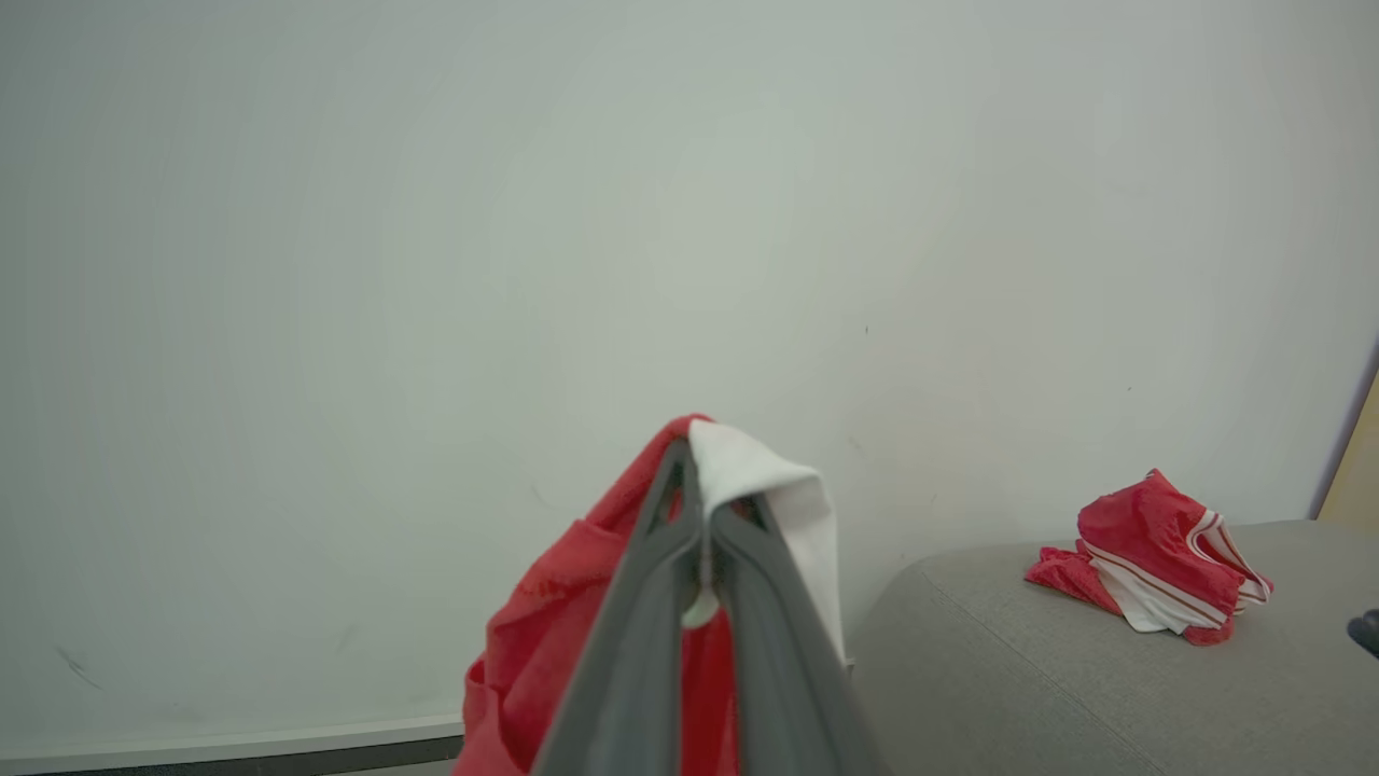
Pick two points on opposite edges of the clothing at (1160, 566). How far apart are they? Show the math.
Physical size ≈ 13.3 cm
Opposite edges: (1124, 617), (1203, 506)
Size in the image = sqrt((1203 - 1124)^2 + (617 - 506)^2) = 136 px
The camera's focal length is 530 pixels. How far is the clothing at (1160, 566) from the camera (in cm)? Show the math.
Distance = focal length * physical size / size in the image = 530 * 13.3 / 136 = 51.8 cm
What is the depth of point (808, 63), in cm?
57.5
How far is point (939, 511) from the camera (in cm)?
81.9
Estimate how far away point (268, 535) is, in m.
0.54
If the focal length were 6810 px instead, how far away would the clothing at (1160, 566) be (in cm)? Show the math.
Distance = focal length * physical size / size in the image = 6810 * 13.3 / 136 = 666.0 cm
